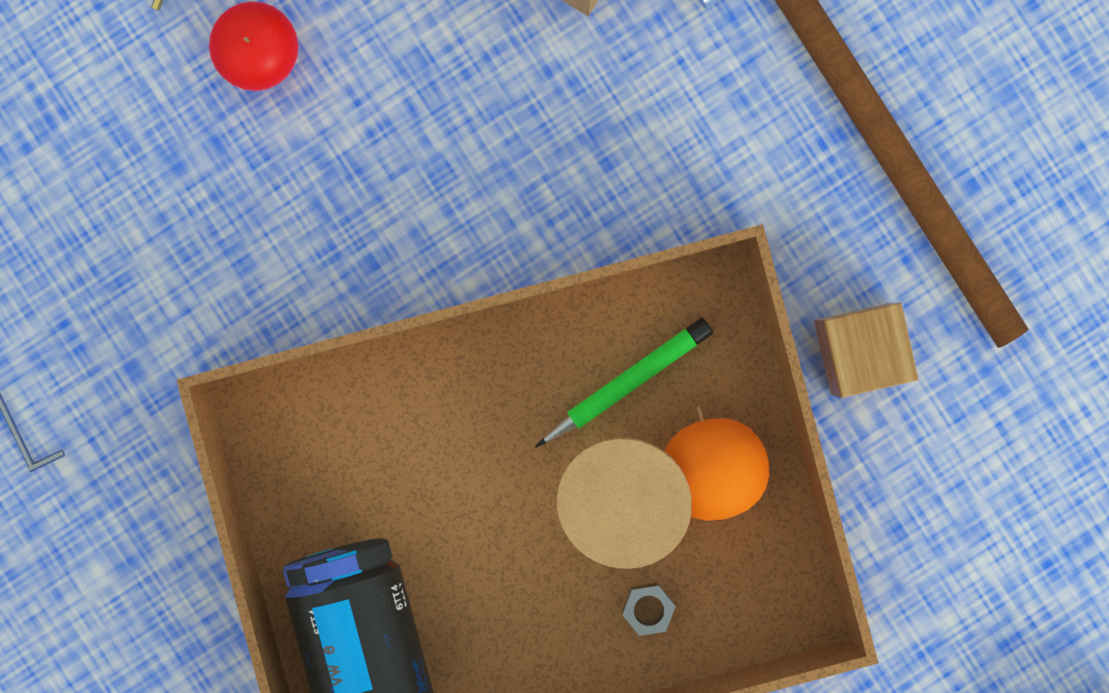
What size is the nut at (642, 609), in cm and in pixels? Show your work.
True size ~ 3.6 cm
Opposite edges: (622, 613), (674, 605)
Size in the image = sqrt((674 - 622)**2 + (613 - 605)**2) = 53 px
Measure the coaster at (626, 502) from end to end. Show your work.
True size ~ 9.0 cm
Opposite edges: (557, 502), (691, 502)
Size in the image = 691 - 557 = 134 px
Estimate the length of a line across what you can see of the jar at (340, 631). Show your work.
True size ~ 7.9 cm
Opposite edges: (297, 643), (412, 612)
Size in the image = sqrt((412 - 297)**2 + (643 - 612)**2) = 119 px
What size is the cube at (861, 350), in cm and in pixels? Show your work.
True size ~ 5.8 cm
Opposite edges: (823, 359), (909, 340)
Size in the image = sqrt((909 - 823)**2 + (359 - 340)**2) = 88 px
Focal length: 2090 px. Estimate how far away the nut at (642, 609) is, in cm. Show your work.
Distance = focal length * true size / size in the image = 2090 * 3.6 / 53 = 142.0 cm
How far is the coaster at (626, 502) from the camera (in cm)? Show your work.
Distance = focal length * true size / size in the image = 2090 * 9.0 / 134 = 140.4 cm
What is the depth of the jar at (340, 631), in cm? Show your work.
Distance = focal length * true size / size in the image = 2090 * 7.9 / 119 = 138.7 cm
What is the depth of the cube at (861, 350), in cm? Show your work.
Distance = focal length * true size / size in the image = 2090 * 5.8 / 88 = 137.8 cm
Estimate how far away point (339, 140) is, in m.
1.449
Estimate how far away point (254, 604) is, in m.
1.407
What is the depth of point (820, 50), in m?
1.425
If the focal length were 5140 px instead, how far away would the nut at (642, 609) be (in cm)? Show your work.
Distance = focal length * true size / size in the image = 5140 * 3.6 / 53 = 349.1 cm
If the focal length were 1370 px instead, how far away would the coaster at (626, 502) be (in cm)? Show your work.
Distance = focal length * true size / size in the image = 1370 * 9.0 / 134 = 92.0 cm
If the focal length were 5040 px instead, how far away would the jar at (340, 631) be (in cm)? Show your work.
Distance = focal length * true size / size in the image = 5040 * 7.9 / 119 = 334.6 cm
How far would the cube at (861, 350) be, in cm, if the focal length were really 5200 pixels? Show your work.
Distance = focal length * true size / size in the image = 5200 * 5.8 / 88 = 342.7 cm
